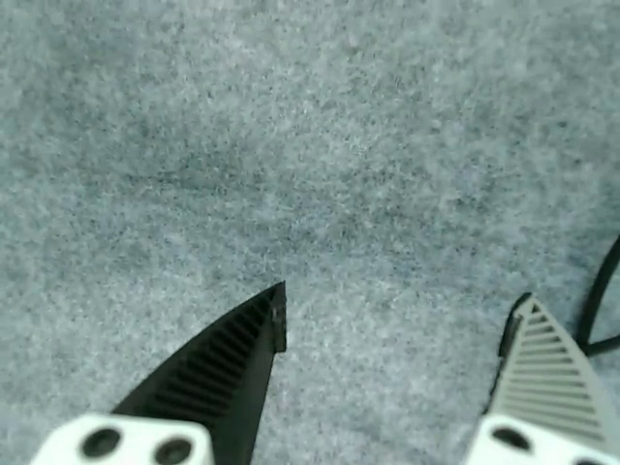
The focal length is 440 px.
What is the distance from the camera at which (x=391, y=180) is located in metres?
0.13

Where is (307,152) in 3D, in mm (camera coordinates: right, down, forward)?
(-1, -24, 131)

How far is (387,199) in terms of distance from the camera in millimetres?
130

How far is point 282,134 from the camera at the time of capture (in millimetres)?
131

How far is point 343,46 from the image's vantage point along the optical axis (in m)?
0.13

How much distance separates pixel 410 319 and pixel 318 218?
1.62 inches

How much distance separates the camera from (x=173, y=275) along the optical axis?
5.42 inches

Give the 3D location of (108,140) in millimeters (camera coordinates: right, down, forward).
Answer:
(-62, -28, 136)

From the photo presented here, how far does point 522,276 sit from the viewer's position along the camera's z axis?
0.422ft

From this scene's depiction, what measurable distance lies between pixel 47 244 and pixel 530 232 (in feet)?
0.49

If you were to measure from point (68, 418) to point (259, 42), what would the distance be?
0.14 meters

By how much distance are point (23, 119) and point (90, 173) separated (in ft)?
0.09

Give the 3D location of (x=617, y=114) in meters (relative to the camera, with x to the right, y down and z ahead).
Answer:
(0.087, -0.033, 0.123)

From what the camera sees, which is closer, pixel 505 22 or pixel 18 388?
pixel 505 22

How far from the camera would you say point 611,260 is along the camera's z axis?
0.12 m

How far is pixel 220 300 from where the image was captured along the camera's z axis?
0.14 meters

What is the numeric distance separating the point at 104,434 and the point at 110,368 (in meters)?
0.08

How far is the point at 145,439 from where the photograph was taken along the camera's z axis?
0.227 ft

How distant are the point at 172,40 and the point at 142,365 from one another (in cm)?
10.2
